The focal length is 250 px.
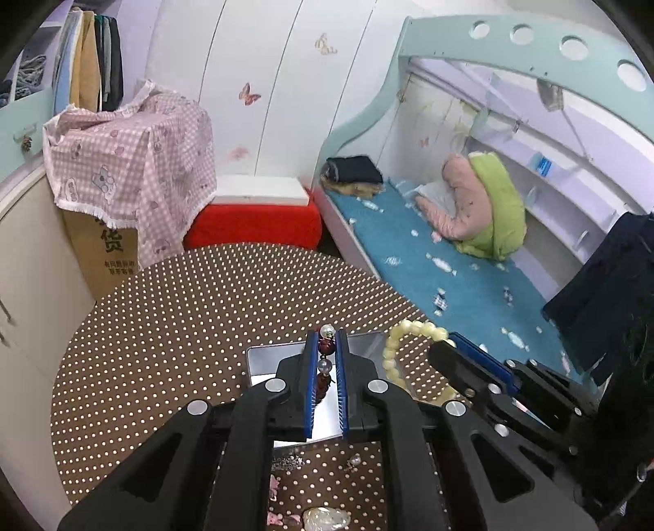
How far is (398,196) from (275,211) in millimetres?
876

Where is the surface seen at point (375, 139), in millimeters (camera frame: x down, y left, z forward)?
(-892, -309, 1491)

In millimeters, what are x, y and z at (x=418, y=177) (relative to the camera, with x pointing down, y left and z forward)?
(-755, -698, 1775)

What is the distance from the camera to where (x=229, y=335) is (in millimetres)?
287

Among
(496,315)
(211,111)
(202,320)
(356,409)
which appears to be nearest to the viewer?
(356,409)

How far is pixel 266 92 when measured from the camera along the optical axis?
110.5cm

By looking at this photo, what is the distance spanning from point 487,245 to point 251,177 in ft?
4.75

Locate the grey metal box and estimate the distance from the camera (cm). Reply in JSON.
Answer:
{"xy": [261, 363], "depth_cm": 21.5}

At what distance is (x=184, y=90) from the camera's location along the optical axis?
914 millimetres

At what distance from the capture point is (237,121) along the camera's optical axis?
117.2 centimetres

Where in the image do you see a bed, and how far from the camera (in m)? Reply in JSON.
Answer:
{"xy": [450, 262], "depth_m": 1.167}

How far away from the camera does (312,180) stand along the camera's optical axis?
5.244 ft

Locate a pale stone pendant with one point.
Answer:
(325, 518)

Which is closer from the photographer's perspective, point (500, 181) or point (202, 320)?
point (202, 320)

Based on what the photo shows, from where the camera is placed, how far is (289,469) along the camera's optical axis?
18.9 centimetres

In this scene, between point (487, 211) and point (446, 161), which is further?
point (446, 161)

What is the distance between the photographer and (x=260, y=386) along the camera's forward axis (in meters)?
0.08

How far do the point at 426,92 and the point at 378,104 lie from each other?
1.290ft

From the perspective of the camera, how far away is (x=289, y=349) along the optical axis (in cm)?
22.5

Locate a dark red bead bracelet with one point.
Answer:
[325, 346]

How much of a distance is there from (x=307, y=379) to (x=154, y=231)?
2.621 ft

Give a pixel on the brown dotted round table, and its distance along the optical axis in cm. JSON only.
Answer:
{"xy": [184, 311], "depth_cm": 29.2}
